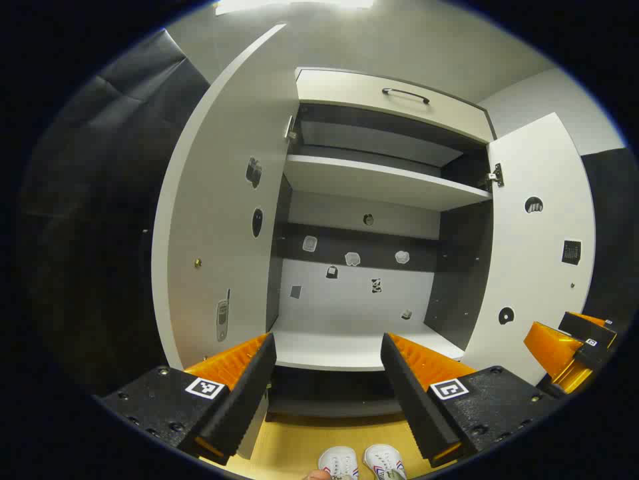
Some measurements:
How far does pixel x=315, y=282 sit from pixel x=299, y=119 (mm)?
544 mm
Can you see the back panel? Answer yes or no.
Yes
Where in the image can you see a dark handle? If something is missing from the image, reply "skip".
x=405, y=94
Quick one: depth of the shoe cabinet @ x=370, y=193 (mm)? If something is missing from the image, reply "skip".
594 mm
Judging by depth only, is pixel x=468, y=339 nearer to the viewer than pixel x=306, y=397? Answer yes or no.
Yes
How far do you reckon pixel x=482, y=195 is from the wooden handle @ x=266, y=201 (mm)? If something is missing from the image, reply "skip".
skip
